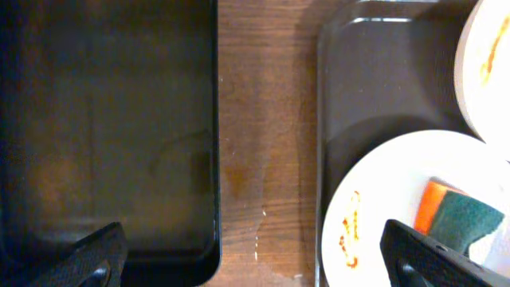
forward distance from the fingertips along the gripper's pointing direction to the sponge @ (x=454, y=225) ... 9.7 centimetres
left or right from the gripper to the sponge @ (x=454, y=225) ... right
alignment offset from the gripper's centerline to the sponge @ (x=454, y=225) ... 17.1 centimetres right, then 8.7 centimetres down
